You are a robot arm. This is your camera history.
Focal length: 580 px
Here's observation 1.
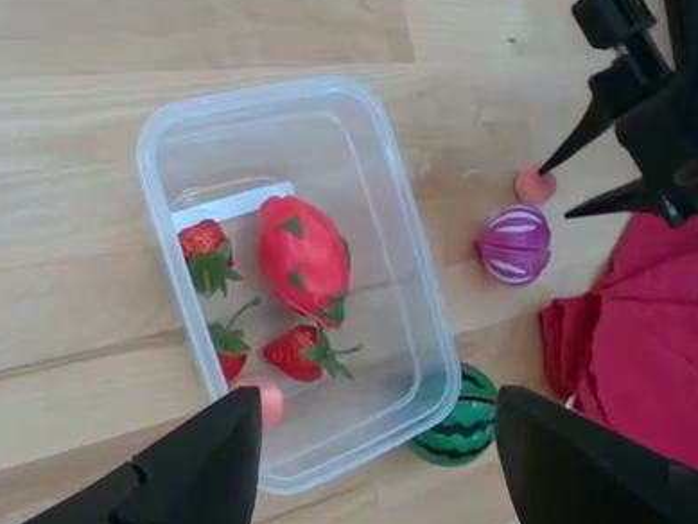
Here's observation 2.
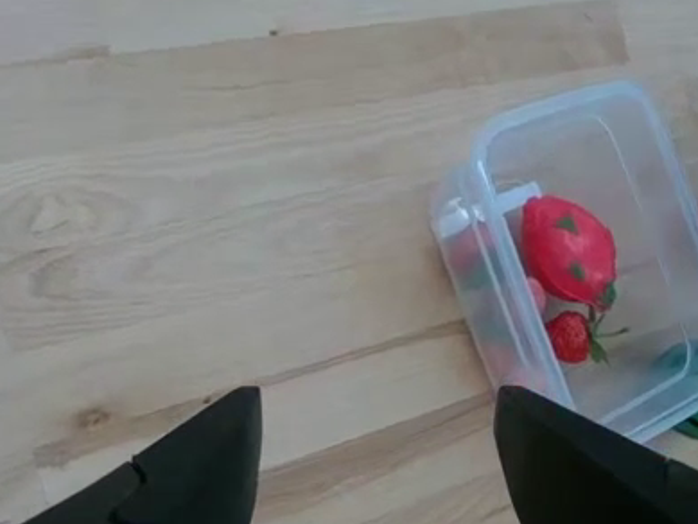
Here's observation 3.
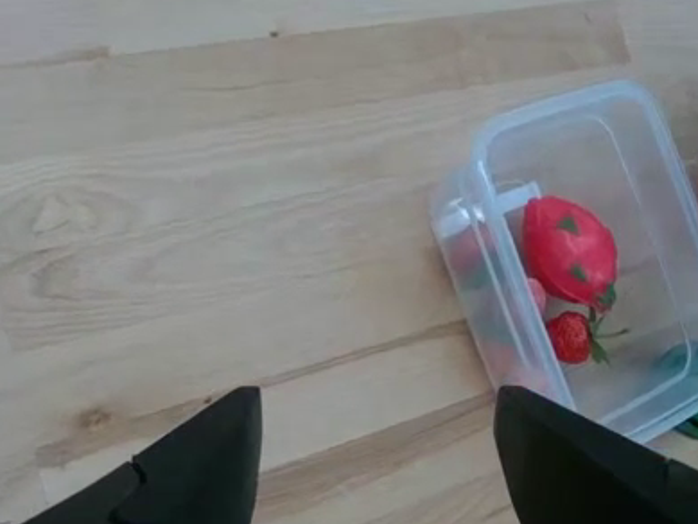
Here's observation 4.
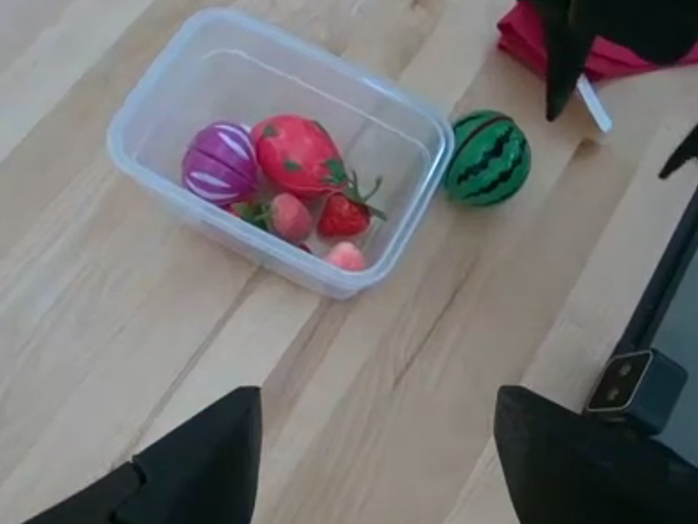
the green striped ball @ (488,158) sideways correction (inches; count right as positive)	+3.4
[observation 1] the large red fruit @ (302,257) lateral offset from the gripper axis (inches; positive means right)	-1.0
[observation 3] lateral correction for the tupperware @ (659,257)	right
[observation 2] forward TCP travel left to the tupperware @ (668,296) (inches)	8.6
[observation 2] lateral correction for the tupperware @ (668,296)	right
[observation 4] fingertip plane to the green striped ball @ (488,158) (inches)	10.9
